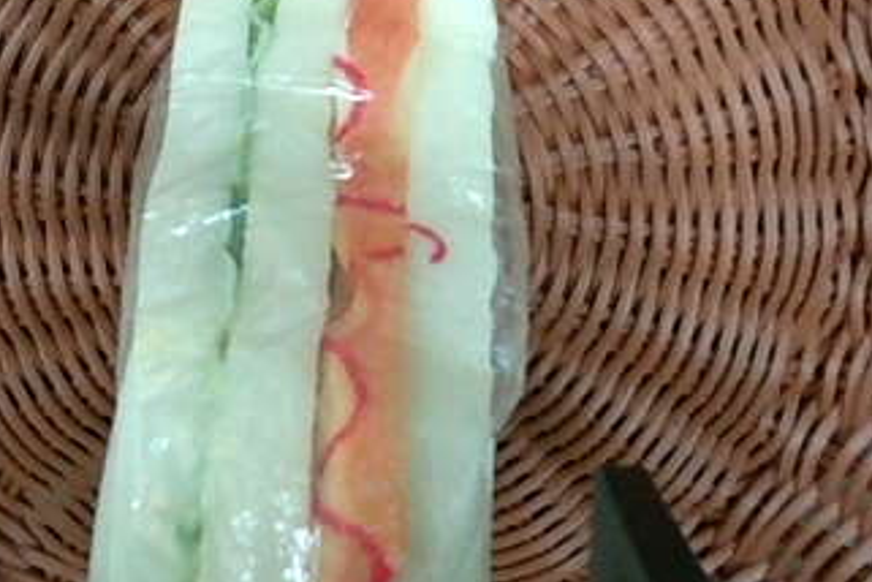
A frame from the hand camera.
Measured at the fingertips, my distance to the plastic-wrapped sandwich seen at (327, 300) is 4 cm.
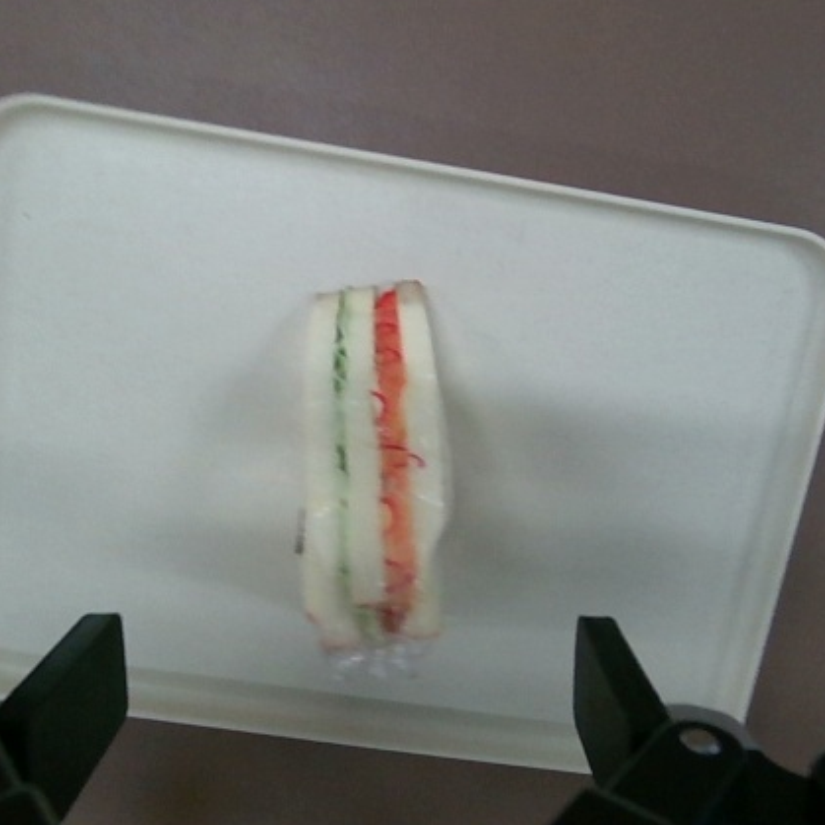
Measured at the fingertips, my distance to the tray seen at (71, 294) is 23 cm.
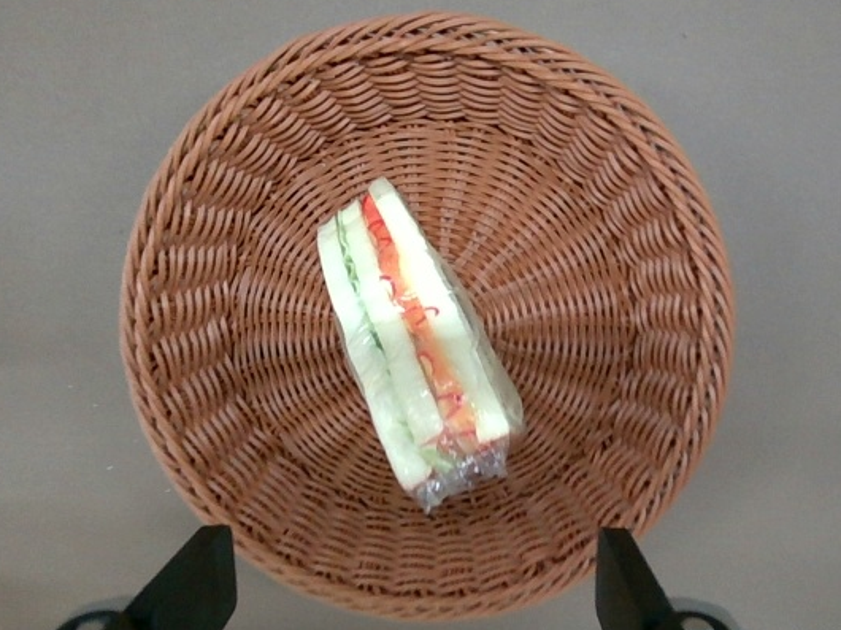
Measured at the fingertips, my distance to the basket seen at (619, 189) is 21 cm.
